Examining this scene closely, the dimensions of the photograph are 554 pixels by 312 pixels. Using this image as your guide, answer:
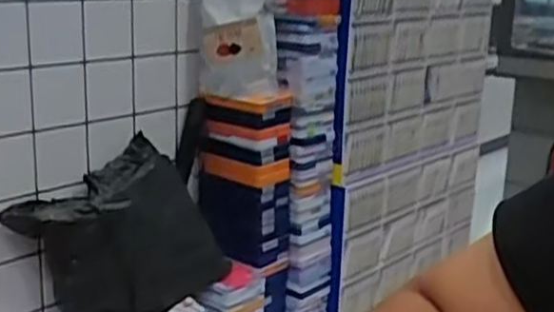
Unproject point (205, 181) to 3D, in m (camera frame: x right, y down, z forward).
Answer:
(-0.144, 0.051, 1.523)

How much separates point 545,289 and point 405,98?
1417mm

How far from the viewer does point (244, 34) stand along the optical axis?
1393 millimetres

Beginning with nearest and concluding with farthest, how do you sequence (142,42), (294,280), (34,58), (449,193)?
(34,58) < (142,42) < (294,280) < (449,193)

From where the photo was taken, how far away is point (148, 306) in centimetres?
137.4

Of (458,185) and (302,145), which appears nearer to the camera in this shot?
(302,145)

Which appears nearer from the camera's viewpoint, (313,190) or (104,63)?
(104,63)

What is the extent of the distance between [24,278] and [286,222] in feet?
1.709

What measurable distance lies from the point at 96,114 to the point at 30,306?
35.1 centimetres

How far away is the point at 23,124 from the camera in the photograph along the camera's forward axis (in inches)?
57.31

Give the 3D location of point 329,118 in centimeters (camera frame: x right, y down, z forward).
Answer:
(10.5, -7.5, 151.6)

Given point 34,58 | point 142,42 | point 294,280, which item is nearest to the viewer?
point 34,58

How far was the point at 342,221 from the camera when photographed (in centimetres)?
158.7

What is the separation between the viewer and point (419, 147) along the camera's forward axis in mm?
1807

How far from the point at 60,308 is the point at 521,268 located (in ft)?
3.517

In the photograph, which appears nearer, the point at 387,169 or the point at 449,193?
the point at 387,169

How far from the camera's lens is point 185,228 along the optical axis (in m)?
1.315

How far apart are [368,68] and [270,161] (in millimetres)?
289

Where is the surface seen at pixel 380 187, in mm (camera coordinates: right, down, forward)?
(224, 69, 1665)

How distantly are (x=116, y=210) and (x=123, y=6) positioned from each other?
377 mm

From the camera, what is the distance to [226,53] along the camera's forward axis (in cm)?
141.6

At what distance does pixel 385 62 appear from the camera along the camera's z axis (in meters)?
1.615

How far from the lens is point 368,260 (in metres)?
1.673
